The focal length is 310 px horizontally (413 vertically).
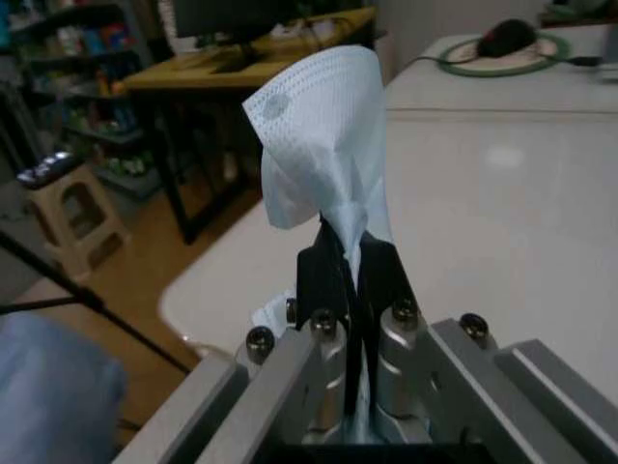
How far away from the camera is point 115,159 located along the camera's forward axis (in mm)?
2542

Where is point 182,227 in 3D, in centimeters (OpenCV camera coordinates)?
(-70.8, -2.6, 179.3)

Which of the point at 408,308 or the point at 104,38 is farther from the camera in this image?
the point at 104,38

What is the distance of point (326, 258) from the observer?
0.382 feet

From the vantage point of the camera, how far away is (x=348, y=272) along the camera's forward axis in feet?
0.373

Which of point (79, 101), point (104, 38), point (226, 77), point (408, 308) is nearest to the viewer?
point (408, 308)

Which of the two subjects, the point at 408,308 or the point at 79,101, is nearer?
the point at 408,308

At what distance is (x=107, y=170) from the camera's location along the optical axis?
8.721 feet

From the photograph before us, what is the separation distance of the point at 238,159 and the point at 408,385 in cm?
207.7

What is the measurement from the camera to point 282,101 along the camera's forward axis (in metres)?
0.117

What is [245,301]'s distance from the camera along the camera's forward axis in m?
0.277

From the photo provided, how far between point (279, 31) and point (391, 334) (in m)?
1.449

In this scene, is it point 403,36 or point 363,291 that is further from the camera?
point 403,36

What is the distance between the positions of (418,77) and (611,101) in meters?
0.274

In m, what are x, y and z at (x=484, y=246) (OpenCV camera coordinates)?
(0.151, 0.008, 0.262)

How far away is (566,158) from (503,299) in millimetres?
185

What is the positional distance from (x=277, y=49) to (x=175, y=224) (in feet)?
4.013

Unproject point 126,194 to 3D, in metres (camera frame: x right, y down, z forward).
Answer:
(-1.457, -0.236, 2.526)

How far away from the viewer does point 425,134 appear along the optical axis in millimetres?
420

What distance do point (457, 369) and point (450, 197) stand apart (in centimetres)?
27.4

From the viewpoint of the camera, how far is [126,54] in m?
2.234

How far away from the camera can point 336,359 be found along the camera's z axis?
3.52 inches

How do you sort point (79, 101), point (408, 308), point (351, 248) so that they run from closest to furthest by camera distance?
1. point (408, 308)
2. point (351, 248)
3. point (79, 101)
